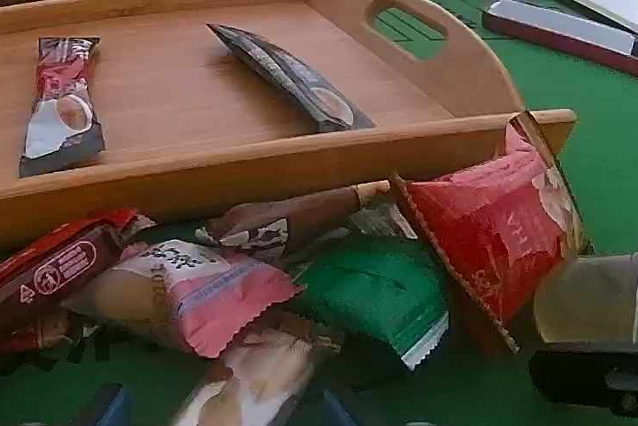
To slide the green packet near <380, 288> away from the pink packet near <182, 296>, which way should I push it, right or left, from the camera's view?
right
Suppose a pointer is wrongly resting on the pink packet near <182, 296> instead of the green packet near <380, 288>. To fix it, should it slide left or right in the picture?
right
